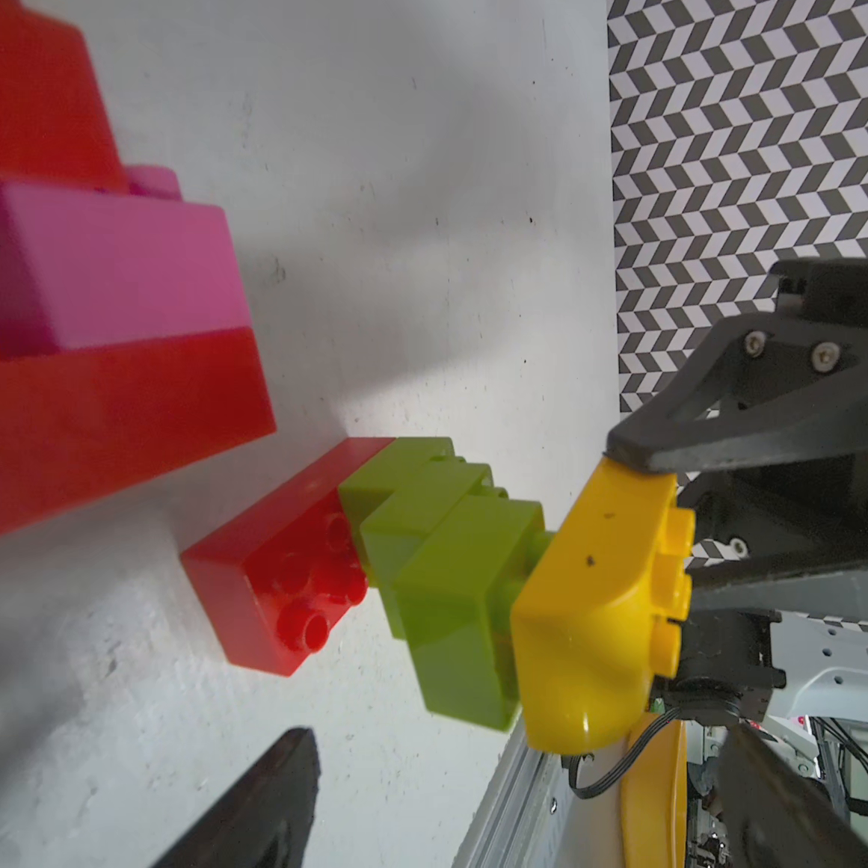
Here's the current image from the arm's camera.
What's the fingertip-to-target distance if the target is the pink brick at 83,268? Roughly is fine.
approximately 4 inches
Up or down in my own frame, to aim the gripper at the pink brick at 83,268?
up
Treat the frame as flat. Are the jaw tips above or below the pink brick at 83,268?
below
